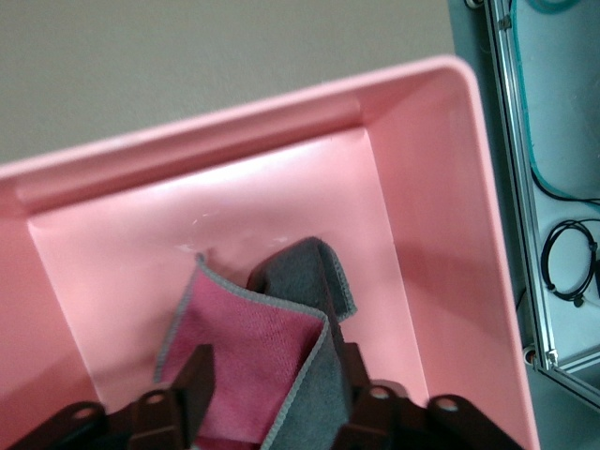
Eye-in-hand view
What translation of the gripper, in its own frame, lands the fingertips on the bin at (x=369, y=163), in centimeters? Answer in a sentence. The hand-frame displacement from the fingertips to the bin at (x=369, y=163) is 5.8cm to the right, 9.2cm up and 9.7cm forward.
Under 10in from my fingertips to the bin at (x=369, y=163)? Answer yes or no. Yes.
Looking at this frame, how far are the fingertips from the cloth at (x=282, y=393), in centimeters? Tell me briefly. Straight-line range from the fingertips to the cloth at (x=282, y=393): 1.5cm.
